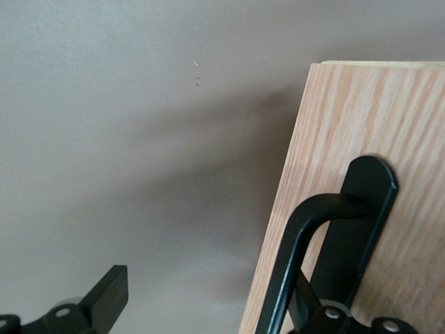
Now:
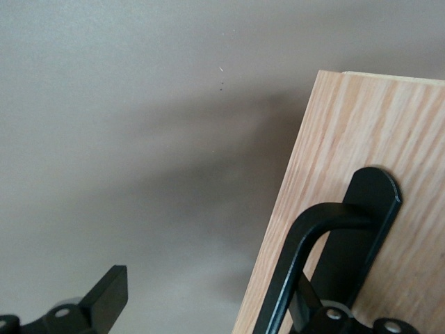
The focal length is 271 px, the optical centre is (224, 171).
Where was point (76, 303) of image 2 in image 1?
on the gripper
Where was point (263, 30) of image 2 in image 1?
[237, 23]
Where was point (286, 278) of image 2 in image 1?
on the gripper
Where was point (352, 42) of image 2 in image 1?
[330, 31]
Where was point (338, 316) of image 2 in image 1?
on the gripper
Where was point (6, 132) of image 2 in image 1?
out of view
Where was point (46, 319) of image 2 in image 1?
on the gripper
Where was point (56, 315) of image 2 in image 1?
on the gripper
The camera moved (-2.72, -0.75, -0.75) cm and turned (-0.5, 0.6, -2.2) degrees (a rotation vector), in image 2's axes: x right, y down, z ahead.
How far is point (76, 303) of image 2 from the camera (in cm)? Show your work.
Match in image 1: it moves with the camera, so can't triangulate
Depth ≈ 11.0 cm
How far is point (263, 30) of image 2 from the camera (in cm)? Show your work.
Match in image 1: (237, 23)
Lens distortion: small
Without the rotation = (237, 23) rotated by (0.5, -0.6, 2.2) degrees = (240, 21)
Parallax in x = 240 - 263 = -23 px
Pixels from centre = 240 - 224 = 16 px
Depth = (focal length * move right - pixels from centre * move ahead) / parallax = (271 * (-2.72) - 16 * (-0.75)) / (-23) = (-737.12 - (-12)) / (-23) = -725.12 / (-23) = 31.5 cm
